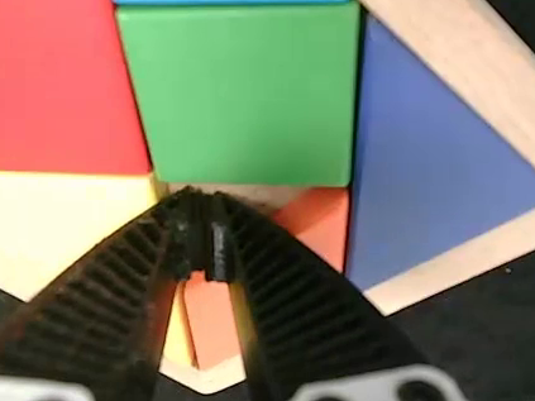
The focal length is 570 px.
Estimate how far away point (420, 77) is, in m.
0.093
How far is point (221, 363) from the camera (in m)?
0.151
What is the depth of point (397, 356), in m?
0.085
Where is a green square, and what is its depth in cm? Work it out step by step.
Pixel: (245, 87)
Edges: (137, 98), (355, 93)
Span in pixels = sqrt((355 - 137)**2 + (98 - 93)**2) = 218 px
Actual span ~ 3.8 cm
Depth = focal length * actual span / span in pixels = 570 * 3.8 / 218 = 9.9 cm
